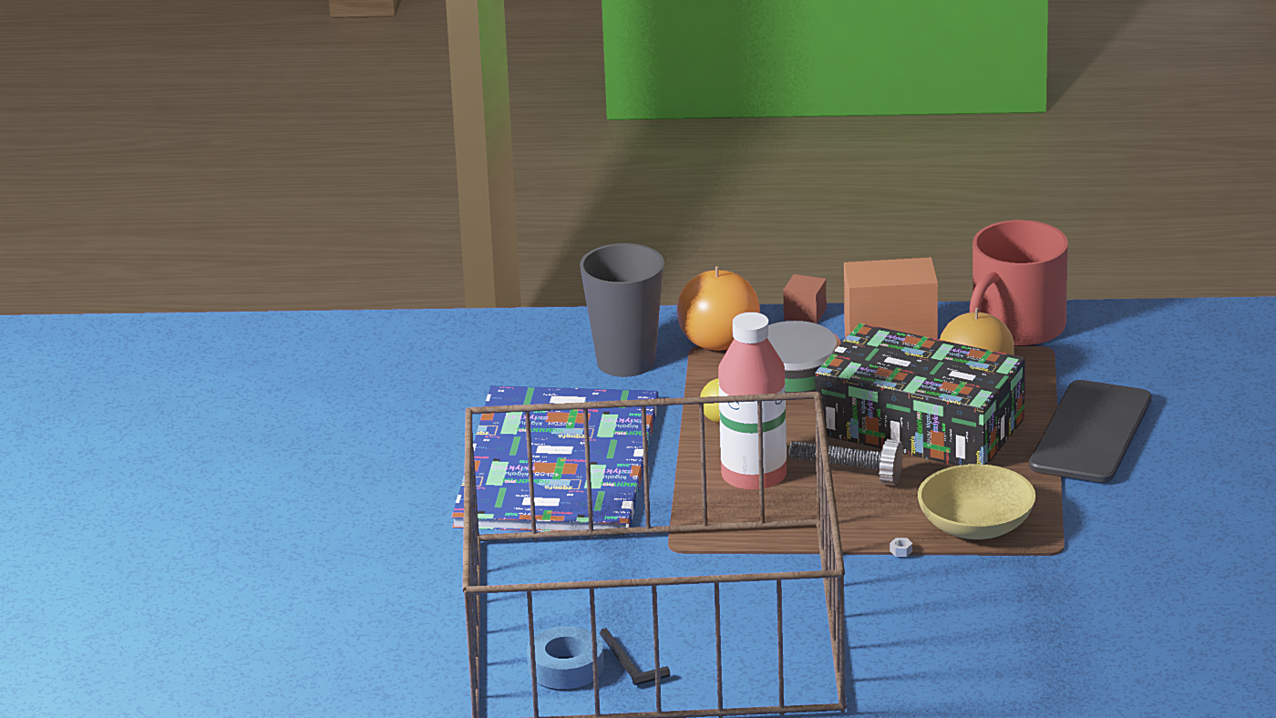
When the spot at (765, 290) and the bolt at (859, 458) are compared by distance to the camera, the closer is the bolt at (859, 458).
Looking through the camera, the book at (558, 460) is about 3.49 metres away.
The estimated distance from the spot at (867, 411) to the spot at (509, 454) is 0.31 metres.
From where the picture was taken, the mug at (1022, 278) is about 3.62 metres away.
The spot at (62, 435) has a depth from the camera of 3.58 metres.
